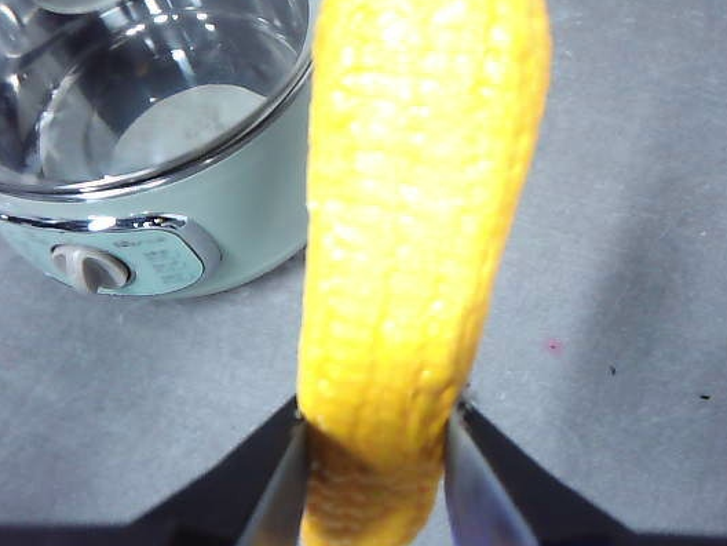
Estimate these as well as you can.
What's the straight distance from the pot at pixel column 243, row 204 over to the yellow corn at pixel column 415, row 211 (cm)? Approximately 23.1 cm
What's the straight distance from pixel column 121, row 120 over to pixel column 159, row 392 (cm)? Approximately 18.4 cm
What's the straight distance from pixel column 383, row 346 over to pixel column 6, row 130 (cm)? Approximately 33.9 cm
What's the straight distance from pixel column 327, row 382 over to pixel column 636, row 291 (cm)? Approximately 32.7 cm
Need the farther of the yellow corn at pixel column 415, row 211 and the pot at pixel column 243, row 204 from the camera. The pot
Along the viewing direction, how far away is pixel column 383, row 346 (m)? Approximately 0.110 m
